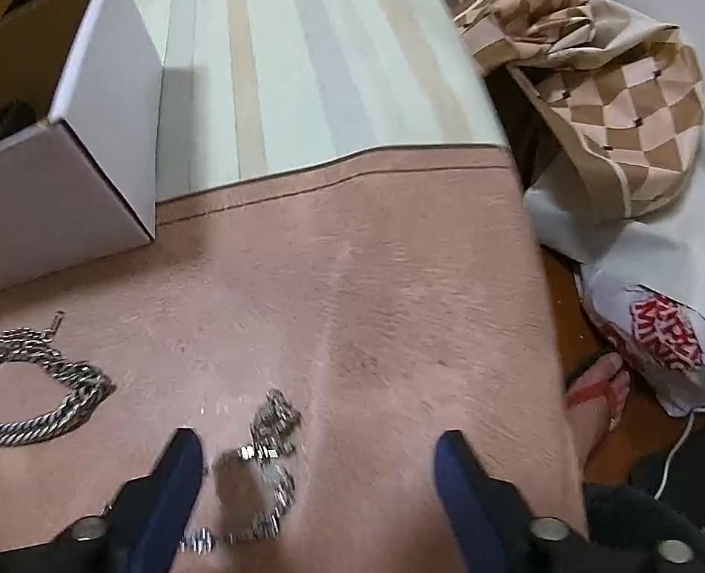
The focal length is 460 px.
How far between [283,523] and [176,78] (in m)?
0.209

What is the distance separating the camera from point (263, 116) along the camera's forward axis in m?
0.188

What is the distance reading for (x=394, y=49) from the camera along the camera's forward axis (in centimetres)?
20.3

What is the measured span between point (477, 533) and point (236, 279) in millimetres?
112

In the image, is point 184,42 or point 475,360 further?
point 184,42

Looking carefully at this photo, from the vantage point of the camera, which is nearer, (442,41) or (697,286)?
(442,41)

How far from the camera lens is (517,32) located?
1.596ft

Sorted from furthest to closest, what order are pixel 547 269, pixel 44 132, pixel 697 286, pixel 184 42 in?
pixel 547 269 → pixel 697 286 → pixel 184 42 → pixel 44 132

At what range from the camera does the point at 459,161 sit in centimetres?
17.3

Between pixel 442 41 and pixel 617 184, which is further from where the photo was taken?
pixel 617 184

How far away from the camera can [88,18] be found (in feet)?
0.405

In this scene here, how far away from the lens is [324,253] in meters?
0.157

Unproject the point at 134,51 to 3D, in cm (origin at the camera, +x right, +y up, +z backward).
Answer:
(-9.2, 10.5, -16.4)

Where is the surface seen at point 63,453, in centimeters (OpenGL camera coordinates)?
(-10.1, -5.7, -12.9)

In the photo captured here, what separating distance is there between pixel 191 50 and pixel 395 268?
171 millimetres

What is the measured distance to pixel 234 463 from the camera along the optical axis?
0.128 metres

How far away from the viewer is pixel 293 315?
148 millimetres

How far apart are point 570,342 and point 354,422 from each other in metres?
0.537

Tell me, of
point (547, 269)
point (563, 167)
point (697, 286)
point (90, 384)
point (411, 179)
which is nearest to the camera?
point (90, 384)

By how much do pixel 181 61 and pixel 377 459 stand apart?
21.5cm

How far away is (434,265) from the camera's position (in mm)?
154

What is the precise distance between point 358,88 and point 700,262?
46.2 centimetres

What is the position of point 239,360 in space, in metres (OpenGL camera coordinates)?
(-0.036, -0.024, -0.142)
